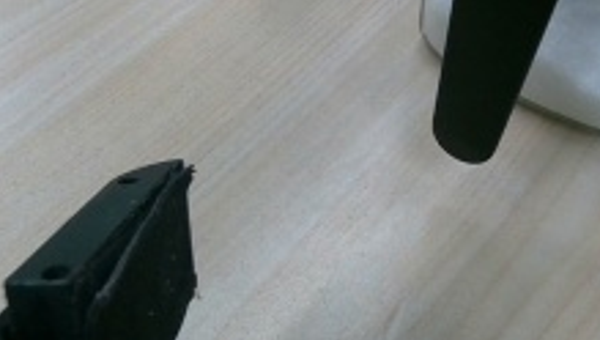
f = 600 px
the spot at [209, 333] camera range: 5.4 inches
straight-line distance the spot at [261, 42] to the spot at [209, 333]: 3.5 inches
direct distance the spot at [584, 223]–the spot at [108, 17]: 6.1 inches
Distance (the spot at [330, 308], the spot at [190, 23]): 4.0 inches
